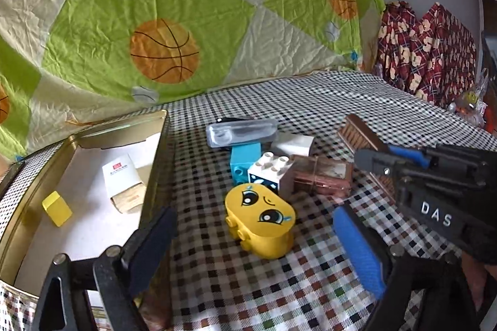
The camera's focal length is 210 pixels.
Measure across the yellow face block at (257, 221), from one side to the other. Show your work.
Physical size: about 4.8 cm
Edge pixels: (240, 245), (278, 195)
Size in the image = sqrt((278 - 240)^2 + (245 - 195)^2) = 63 px
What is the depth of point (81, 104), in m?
0.370
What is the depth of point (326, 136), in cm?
29.9
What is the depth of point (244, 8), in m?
0.425
